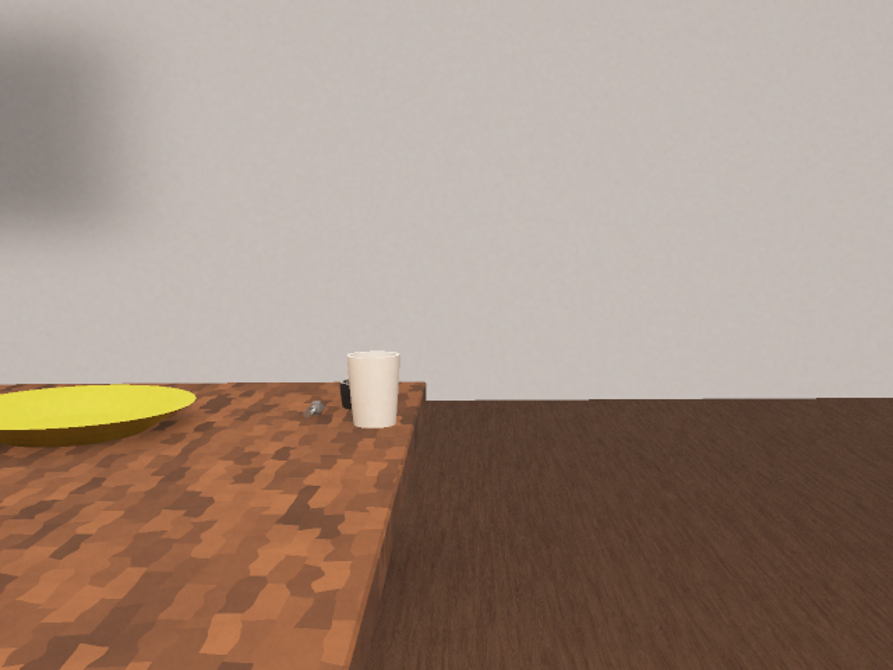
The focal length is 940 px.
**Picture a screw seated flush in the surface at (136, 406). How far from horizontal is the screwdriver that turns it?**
67 deg

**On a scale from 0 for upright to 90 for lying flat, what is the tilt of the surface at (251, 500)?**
90 deg

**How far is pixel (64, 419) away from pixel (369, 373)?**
30cm

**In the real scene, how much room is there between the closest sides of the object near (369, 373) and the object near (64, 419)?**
14cm

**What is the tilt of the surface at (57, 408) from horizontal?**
22 deg

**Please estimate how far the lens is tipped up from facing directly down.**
84 deg

